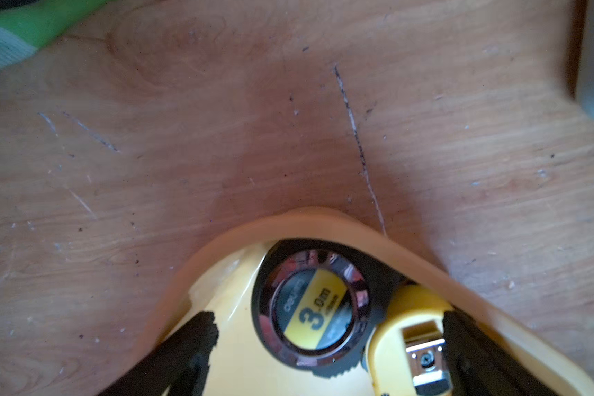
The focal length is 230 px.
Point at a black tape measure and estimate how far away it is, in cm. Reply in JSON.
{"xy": [324, 289], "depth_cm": 10.0}
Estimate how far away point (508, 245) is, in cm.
13.5
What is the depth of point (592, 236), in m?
0.134
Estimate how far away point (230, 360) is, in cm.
14.7
